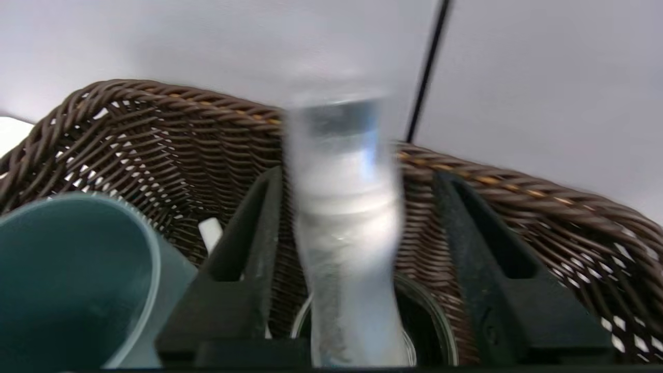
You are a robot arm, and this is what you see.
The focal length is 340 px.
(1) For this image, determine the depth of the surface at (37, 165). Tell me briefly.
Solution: Around 16.9 cm.
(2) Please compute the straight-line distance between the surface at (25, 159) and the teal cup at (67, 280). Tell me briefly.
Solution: Roughly 6.6 cm in a straight line.
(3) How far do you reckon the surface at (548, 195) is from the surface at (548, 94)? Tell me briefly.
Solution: Roughly 4.6 cm in a straight line.
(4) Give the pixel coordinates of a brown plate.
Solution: I can't spot any brown plate.
